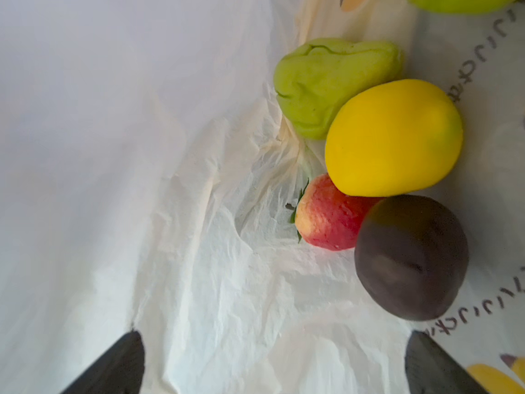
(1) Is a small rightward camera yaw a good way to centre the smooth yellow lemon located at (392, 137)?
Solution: Yes
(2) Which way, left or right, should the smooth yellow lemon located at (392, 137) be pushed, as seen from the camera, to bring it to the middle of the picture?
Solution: Left
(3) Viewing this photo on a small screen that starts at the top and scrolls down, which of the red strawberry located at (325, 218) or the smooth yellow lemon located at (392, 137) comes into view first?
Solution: The smooth yellow lemon
